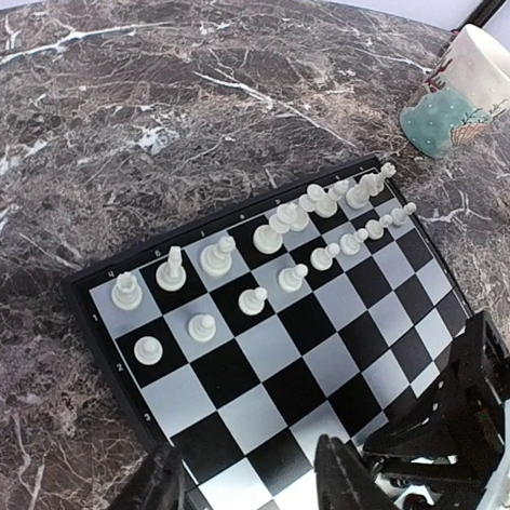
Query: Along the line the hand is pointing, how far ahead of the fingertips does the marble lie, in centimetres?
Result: 21.7 cm
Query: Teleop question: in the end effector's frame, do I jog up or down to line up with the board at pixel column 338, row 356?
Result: Down
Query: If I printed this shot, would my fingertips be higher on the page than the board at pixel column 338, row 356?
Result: No
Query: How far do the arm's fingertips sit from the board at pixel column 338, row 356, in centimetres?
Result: 15.4 cm
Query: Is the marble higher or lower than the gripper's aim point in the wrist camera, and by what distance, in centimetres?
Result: 7.6 cm up
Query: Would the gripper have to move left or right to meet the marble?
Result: Left
